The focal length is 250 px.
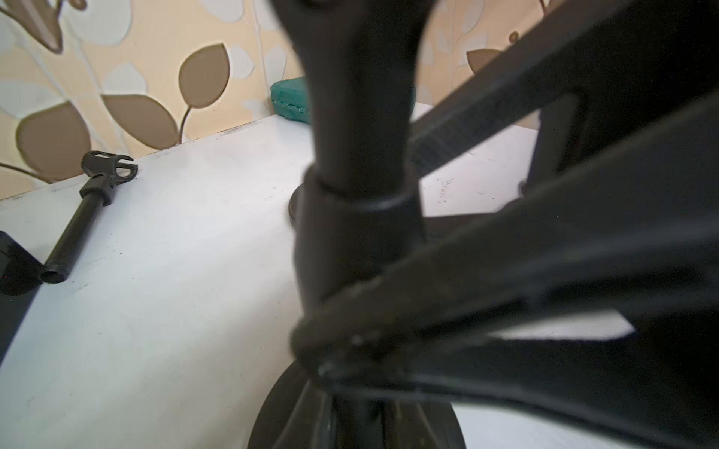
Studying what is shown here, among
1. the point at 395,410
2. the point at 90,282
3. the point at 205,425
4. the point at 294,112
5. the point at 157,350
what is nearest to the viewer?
the point at 395,410

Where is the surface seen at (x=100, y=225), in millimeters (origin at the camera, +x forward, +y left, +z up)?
(272, 281, -1)

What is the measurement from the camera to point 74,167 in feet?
1.17

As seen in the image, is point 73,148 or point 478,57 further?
point 478,57

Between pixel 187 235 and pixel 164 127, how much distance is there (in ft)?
0.90

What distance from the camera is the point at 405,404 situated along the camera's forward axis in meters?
0.07

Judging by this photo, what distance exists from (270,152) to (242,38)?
23.7 cm

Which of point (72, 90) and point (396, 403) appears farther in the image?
point (72, 90)

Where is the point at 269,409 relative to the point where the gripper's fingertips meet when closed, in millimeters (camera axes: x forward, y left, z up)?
(48, 52, -49)

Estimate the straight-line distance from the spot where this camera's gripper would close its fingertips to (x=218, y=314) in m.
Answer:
0.15

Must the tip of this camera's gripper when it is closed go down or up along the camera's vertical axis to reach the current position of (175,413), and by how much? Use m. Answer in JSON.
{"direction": "down", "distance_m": 0.055}

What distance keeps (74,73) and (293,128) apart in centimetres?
28.9

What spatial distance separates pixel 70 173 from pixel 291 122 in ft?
1.09

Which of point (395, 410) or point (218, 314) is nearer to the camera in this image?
point (395, 410)

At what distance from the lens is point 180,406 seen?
15.1cm

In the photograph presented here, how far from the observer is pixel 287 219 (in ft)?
0.91

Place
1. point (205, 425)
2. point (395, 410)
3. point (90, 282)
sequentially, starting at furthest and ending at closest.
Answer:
point (90, 282) > point (205, 425) > point (395, 410)

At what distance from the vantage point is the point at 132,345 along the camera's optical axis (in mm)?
177

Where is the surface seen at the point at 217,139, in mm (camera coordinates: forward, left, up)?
(439, 248, 139)

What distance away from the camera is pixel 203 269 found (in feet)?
0.75

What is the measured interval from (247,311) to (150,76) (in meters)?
0.41

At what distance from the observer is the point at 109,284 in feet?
0.70

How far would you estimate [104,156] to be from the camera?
0.33 metres

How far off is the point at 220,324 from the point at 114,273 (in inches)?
4.86

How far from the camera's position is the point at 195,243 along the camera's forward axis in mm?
252

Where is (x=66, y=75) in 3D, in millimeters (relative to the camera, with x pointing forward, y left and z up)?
(324, 379, 181)

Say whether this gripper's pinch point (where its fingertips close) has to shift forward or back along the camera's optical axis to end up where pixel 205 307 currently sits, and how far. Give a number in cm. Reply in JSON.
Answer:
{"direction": "forward", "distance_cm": 10.4}
